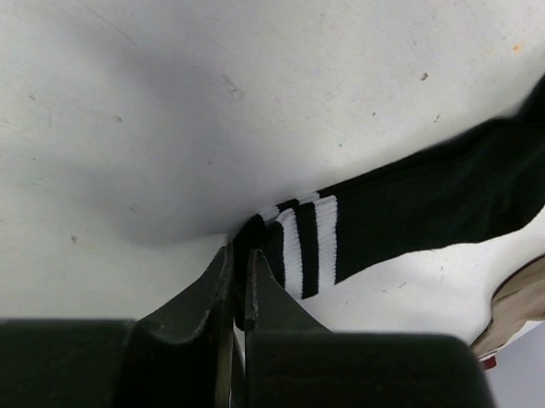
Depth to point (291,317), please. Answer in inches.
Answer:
3.2 inches
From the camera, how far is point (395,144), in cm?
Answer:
16.6 centimeters
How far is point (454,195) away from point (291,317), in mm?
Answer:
147 millimeters
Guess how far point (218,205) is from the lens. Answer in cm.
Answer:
14.9 centimeters
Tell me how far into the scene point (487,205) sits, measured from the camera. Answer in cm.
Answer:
21.2 centimeters
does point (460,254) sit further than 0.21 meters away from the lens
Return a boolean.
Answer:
True
